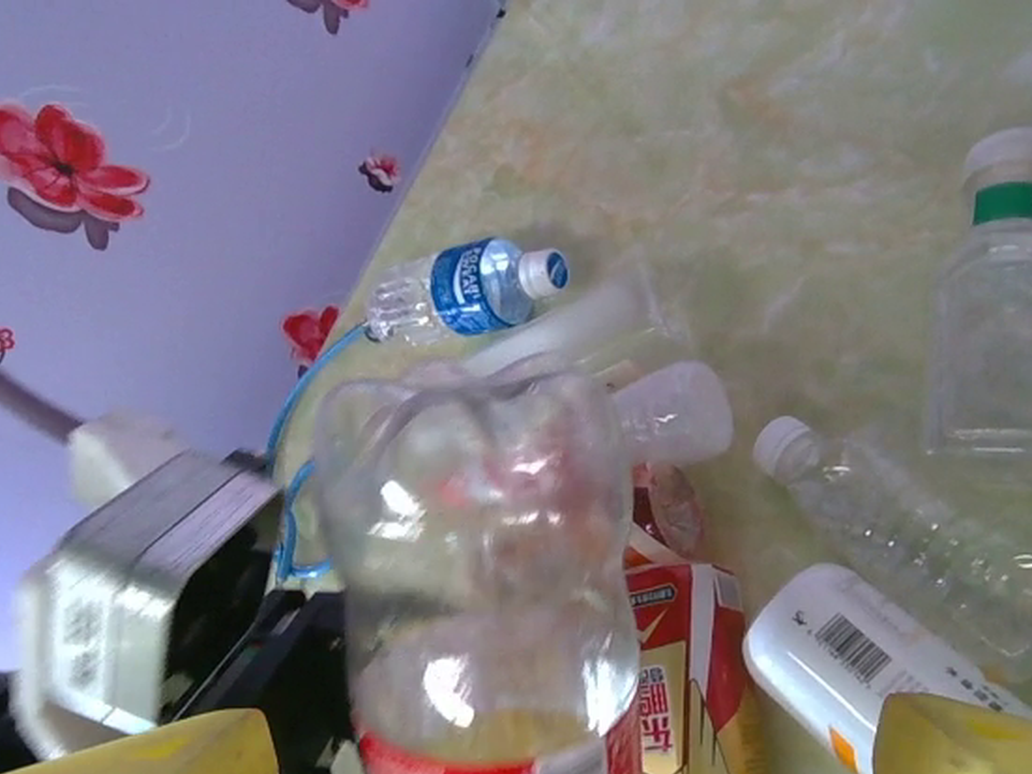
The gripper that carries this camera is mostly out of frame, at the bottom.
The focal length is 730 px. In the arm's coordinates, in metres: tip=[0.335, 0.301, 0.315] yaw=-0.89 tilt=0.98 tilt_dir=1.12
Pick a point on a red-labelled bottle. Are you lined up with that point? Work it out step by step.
Red-labelled bottle: at (489, 720)
Spot straight below the gripper: (940, 755)
Error right in the image ≈ -0.037 m
Error up in the image ≈ 0.005 m
Image right, in the arm's axes = (cos(yaw), sin(yaw)) = (cos(-0.89), sin(-0.89)) = (0.629, -0.777)
Image up, in the arm's axes = (-sin(yaw), cos(yaw)) = (0.777, 0.629)
Move = error right * image right + error up * image up = -0.037 * (0.629, -0.777) + 0.005 * (0.777, 0.629) = (-0.019, 0.032) m
Target = tip + move = (0.335, 0.301) + (-0.019, 0.032) = (0.316, 0.333) m
Distance to move = sqrt((-0.019)^2 + 0.032^2) = 0.037 m
Lined up (within 0.02 m)? 0.037 >= 0.02, so no
